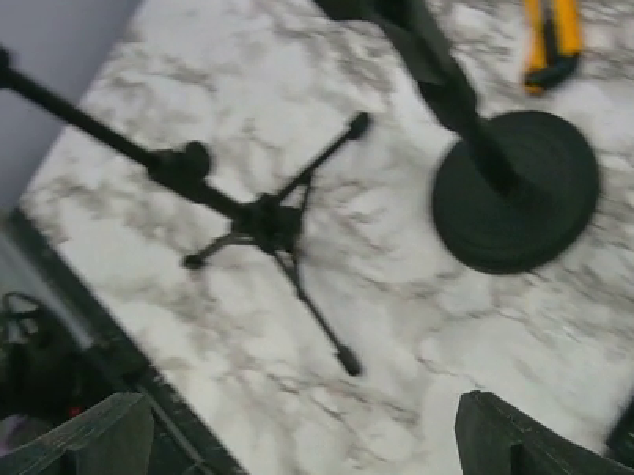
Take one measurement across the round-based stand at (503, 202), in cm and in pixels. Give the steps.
Actual size ≈ 10.6 cm
Endpoints: (447, 246), (585, 139)
Size in pixels = sqrt((585 - 447)^2 + (246 - 139)^2) = 175 px
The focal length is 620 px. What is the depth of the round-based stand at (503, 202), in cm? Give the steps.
Distance from the camera = focal length * actual size / size in pixels = 620 * 10.6 / 175 = 37.6 cm
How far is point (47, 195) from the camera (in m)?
0.68
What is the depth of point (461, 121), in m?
0.31
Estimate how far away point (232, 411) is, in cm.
48.3
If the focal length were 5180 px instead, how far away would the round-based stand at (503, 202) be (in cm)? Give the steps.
Distance from the camera = focal length * actual size / size in pixels = 5180 * 10.6 / 175 = 313.8 cm
